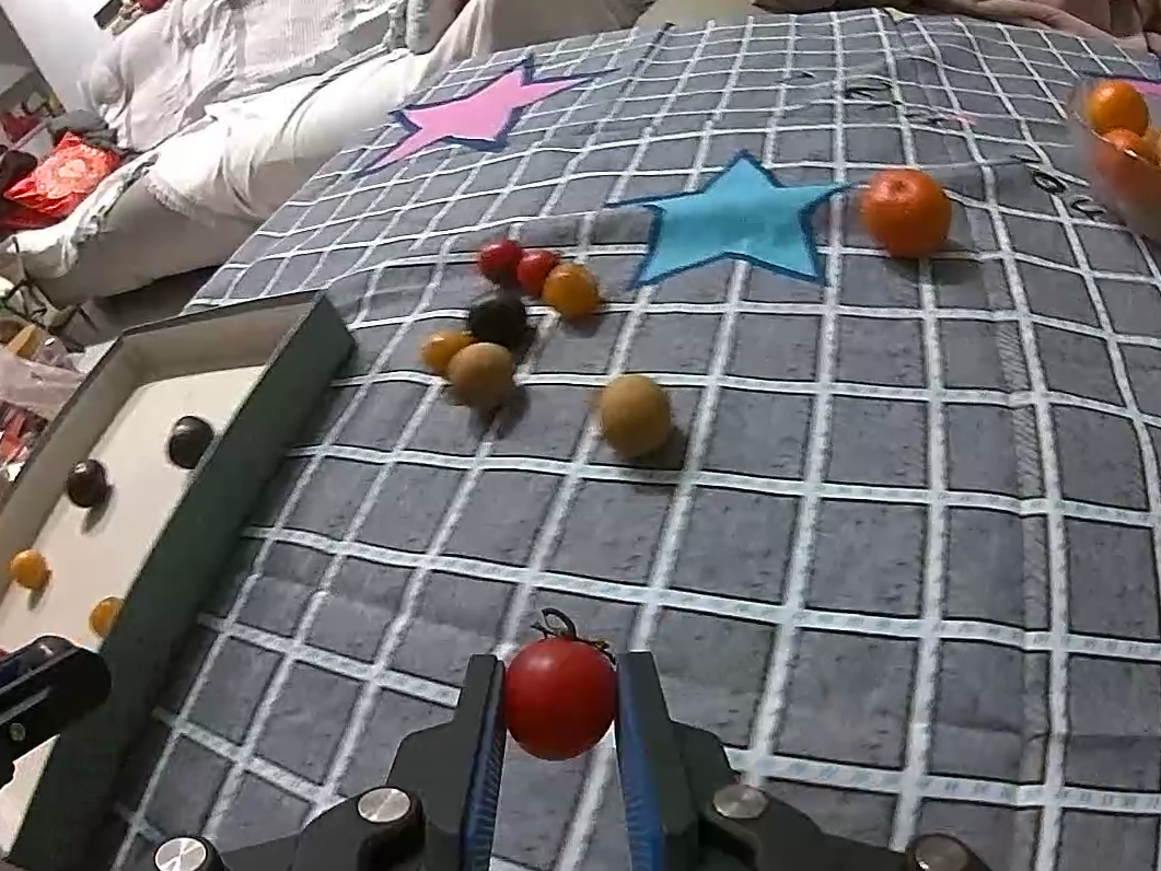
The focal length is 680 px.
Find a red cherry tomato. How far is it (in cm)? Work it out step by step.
Pixel: (560, 710)
Edge pixels: (524, 750), (596, 640)
Size in the image = sqrt((596 - 524)^2 + (750 - 640)^2) = 131 px
Physical size: about 2.2 cm
Depth = focal length * physical size / size in the image = 680 * 2.2 / 131 = 11.4 cm
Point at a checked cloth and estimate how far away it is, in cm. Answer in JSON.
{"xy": [901, 526], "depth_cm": 17.4}
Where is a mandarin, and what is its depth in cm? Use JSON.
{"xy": [904, 212], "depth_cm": 22.0}
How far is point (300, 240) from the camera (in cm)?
43.9
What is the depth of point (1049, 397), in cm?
17.8
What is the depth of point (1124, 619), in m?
0.133
